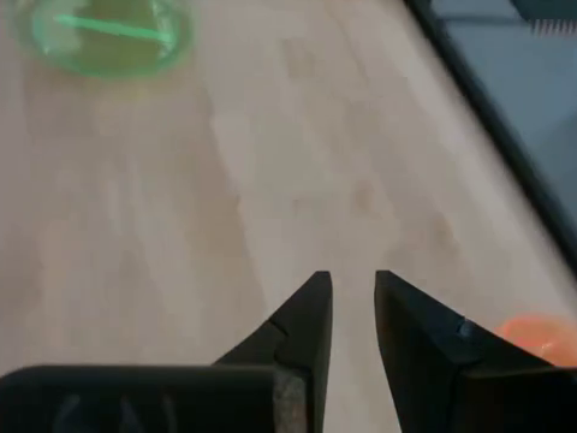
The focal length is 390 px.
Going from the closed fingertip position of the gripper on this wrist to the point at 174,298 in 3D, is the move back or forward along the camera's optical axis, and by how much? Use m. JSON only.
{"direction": "forward", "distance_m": 0.163}

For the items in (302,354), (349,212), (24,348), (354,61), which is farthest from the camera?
(354,61)

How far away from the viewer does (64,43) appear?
1.156ft

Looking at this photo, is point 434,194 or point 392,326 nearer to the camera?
point 392,326

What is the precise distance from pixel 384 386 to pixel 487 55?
232.1 centimetres

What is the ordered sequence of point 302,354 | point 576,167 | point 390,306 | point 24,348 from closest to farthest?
point 302,354 < point 390,306 < point 24,348 < point 576,167

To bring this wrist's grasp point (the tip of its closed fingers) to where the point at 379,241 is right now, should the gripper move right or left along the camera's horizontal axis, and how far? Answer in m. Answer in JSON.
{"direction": "right", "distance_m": 0.060}

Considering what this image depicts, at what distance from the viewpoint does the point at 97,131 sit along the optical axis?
319mm

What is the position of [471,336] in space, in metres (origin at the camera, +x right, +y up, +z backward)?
(0.032, -0.021, -0.066)

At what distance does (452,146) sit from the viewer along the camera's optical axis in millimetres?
403

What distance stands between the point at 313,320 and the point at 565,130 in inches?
94.81

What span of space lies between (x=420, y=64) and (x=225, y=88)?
0.793 ft

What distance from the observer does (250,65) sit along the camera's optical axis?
15.46 inches

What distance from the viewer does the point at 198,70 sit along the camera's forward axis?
0.373m

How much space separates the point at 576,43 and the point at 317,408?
3165 mm

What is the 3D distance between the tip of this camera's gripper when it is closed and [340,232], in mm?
218

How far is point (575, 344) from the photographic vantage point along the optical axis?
0.321 m

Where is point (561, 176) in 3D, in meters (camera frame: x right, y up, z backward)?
(1.305, 0.193, -1.763)

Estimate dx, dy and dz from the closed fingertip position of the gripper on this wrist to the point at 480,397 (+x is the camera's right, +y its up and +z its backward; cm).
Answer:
(0.8, -0.5, 5.8)

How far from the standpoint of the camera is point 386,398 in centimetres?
26.8

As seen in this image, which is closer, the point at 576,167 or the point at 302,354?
the point at 302,354

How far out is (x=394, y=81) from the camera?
431 mm

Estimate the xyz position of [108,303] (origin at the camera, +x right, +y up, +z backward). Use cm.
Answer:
(-11.7, -5.7, -26.1)

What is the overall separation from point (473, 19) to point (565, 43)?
2.244 feet

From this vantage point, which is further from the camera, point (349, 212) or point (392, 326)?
point (349, 212)

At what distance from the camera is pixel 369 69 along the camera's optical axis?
1.415 ft

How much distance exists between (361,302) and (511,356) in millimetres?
245
